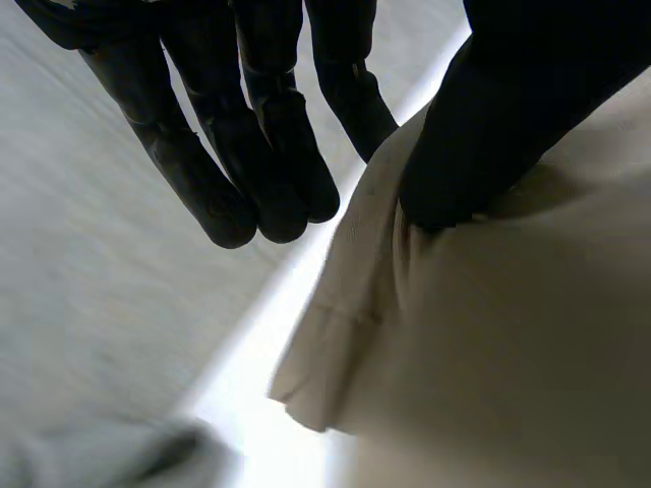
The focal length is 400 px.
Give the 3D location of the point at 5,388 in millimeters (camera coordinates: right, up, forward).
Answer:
(-312, -138, 385)

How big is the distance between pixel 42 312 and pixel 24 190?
0.124 metres

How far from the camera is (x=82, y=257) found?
0.419 meters

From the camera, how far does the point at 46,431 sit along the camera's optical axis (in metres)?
0.398

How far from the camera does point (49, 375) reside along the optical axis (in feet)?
1.314

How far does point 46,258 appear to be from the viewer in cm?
40.4

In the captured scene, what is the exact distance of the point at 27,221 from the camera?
39.8 centimetres

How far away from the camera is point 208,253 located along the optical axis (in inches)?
19.01

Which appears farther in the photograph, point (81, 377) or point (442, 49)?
point (442, 49)

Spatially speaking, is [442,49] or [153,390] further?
[442,49]

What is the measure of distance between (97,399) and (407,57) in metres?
0.665

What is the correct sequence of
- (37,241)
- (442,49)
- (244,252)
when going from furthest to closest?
(442,49) → (244,252) → (37,241)

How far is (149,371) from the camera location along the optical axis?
1.456 ft

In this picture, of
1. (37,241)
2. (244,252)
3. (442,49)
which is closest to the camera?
(37,241)

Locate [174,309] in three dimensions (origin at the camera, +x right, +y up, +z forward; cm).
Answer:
(-17.6, -7.2, 46.0)

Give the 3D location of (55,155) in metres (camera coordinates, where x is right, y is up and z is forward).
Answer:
(-0.283, 0.097, 0.413)

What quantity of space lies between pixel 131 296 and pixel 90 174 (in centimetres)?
13.9

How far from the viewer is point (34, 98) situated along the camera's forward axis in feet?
1.337

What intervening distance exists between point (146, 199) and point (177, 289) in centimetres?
10.8

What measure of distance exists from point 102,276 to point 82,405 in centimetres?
13.5

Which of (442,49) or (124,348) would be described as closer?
(124,348)

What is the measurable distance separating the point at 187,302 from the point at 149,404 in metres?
0.118

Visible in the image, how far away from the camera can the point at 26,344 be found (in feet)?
1.290
